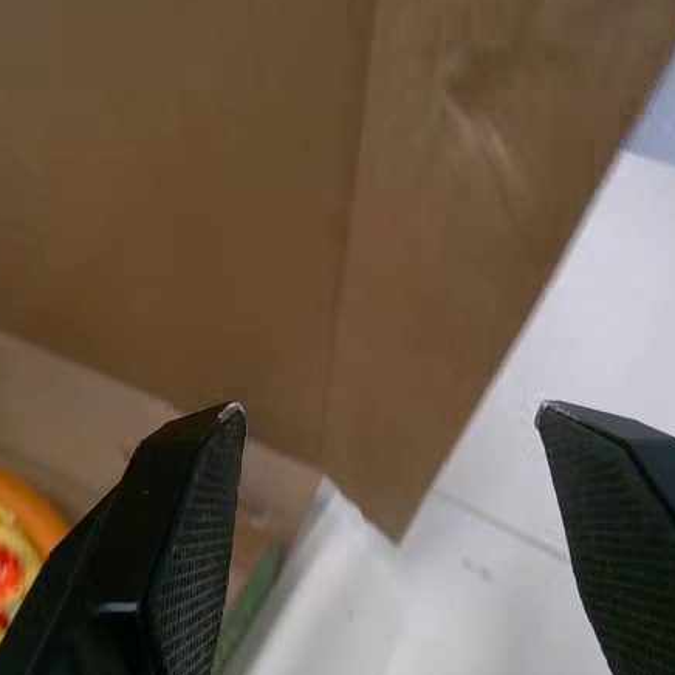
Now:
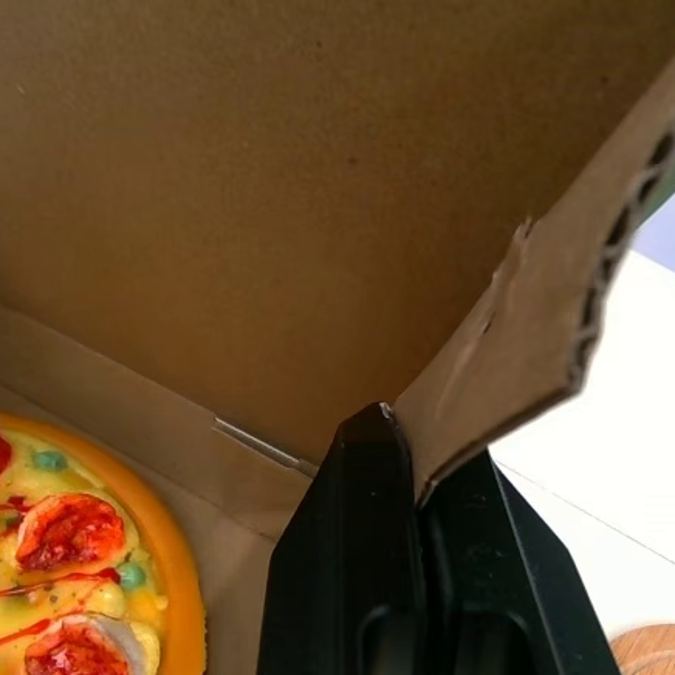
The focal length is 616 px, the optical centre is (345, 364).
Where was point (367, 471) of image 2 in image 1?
on the gripper
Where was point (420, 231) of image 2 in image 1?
moved
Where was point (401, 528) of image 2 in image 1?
on the gripper
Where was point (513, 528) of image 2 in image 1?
on the gripper
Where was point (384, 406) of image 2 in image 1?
on the gripper
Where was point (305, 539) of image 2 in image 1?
on the gripper
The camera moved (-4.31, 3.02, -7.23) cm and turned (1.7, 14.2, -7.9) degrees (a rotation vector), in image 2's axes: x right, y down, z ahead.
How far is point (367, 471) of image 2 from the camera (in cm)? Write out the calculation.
In image 1: it moves with the camera, so can't triangulate
Depth by eye ≈ 7.2 cm
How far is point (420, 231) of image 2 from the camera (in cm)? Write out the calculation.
In image 1: it moved, so can't triangulate
Depth by eye ≈ 9.7 cm
